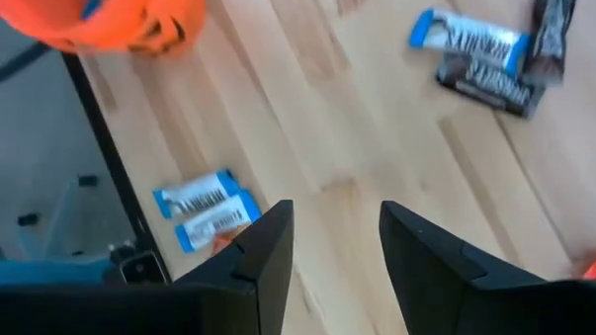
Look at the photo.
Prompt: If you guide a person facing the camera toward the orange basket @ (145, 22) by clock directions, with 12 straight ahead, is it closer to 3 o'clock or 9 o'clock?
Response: 3 o'clock

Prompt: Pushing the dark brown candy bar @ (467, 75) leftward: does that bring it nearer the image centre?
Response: Yes

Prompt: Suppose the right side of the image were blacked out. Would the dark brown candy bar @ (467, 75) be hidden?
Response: Yes

